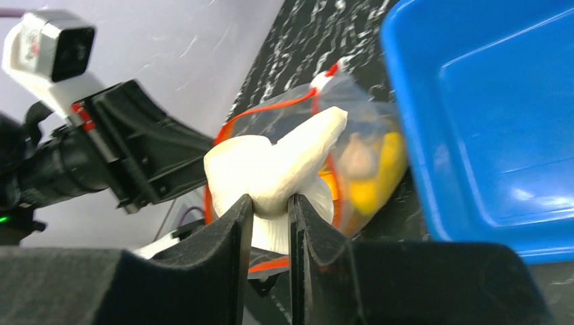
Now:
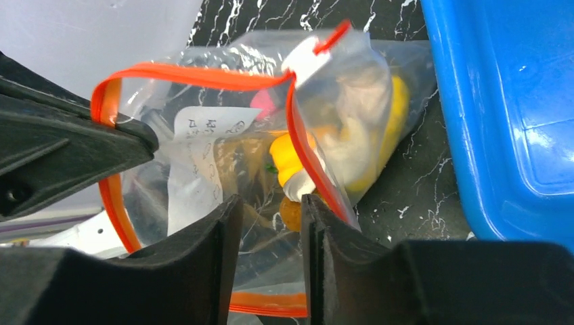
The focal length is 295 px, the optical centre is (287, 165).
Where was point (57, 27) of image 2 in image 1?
hidden
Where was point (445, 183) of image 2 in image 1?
hidden
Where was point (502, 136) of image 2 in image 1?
[462, 181]
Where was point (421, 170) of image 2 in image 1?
[410, 211]
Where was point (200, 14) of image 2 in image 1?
[240, 93]
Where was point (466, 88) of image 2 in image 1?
[424, 147]
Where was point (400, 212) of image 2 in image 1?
hidden
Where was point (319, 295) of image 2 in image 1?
on the gripper
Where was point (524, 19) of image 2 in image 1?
[472, 104]
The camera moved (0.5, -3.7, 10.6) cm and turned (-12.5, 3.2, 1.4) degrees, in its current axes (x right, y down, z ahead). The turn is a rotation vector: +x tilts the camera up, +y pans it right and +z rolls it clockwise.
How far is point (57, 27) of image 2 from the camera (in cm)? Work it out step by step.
Same point in image 1: hidden, so can't triangulate
Estimated depth ≈ 45.8 cm
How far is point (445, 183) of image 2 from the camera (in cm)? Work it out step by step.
Same point in image 1: hidden, so can't triangulate
Estimated depth ≈ 30.2 cm
